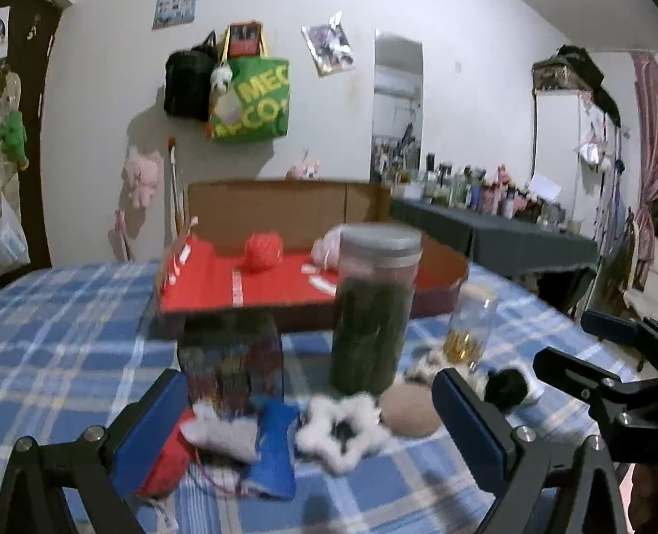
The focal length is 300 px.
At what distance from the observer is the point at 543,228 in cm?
116.4

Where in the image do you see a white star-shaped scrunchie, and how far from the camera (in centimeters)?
[341, 427], 18.1 centimeters

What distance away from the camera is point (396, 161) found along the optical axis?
4.816ft

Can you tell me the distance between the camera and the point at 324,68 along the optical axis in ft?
3.94

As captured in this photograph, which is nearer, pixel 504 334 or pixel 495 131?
pixel 504 334

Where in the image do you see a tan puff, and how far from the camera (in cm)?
(408,415), 19.2 cm

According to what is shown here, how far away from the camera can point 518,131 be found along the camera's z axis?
1599 millimetres

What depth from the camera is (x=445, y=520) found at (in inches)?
4.49

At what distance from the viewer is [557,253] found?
43.14 inches

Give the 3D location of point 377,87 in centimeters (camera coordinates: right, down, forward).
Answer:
(25.8, -92.0, 130.2)

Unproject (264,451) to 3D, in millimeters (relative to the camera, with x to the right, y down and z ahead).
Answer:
(-37, 108, 147)

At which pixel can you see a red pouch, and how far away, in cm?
(164,463), 10.9 cm

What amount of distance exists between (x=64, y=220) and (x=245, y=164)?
1015 millimetres

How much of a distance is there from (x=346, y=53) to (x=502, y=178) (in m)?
1.18

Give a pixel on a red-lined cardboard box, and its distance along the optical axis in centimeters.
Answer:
[260,285], 40.5 centimeters

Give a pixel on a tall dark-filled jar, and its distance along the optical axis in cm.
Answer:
[376,309], 19.4 cm

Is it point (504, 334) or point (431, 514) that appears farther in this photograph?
point (504, 334)

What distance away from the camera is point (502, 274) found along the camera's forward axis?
3.302ft

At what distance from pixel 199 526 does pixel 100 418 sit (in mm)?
119

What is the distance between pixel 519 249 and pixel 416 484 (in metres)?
1.12

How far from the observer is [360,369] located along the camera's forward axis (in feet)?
0.69

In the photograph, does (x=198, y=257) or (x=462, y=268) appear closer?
(x=462, y=268)

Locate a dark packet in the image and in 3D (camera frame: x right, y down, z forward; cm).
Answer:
(231, 362), at (-6.1, 6.0, 17.2)
